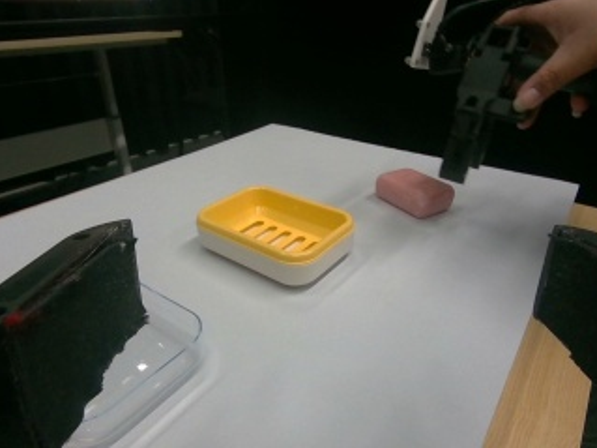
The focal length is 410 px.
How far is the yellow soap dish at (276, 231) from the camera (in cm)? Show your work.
Real size ≈ 13.6 cm
Opposite edges: (202, 209), (342, 256)
Apparent size = √((342 − 202)² + (256 − 209)²) = 148 px
Depth = focal length × real size / apparent size = 410 × 13.6 / 148 = 37.7 cm
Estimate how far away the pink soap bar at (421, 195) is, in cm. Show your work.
Real size ≈ 8.0 cm
Opposite edges: (379, 179), (447, 206)
Apparent size = √((447 − 379)² + (206 − 179)²) = 73 px
Depth = focal length × real size / apparent size = 410 × 8.0 / 73 = 44.9 cm
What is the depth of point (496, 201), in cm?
47.9
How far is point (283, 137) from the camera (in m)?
0.709
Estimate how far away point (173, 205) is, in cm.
47.4
